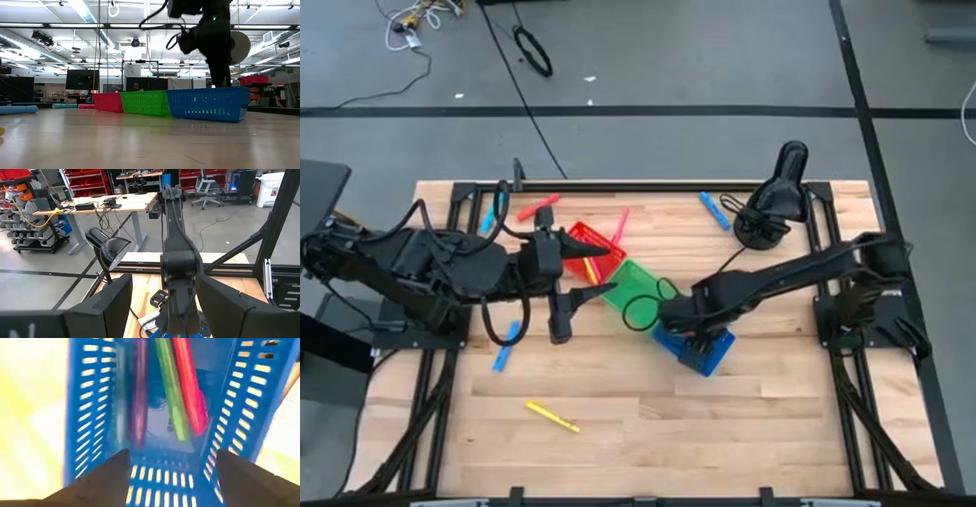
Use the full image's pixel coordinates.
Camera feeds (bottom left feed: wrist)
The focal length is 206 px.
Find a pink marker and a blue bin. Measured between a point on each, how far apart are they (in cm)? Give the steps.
Pink marker: pixel (188, 377), depth ≈ 15.3 cm
Blue bin: pixel (251, 383), depth ≈ 12.9 cm
Gap across the image ≈ 3.7 cm
Depth gap = 15.3 - 12.9 = 2.4 cm
Distance = sqrt(gap across the image^2 + depth gap^2) = sqrt(3.7^2 + 2.4^2) = 4.4 cm
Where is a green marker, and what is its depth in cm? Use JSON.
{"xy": [169, 383], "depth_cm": 15.8}
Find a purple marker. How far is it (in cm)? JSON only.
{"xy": [138, 390], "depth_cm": 16.0}
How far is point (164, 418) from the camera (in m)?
0.173
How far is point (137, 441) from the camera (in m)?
0.175
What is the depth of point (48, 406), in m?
0.174
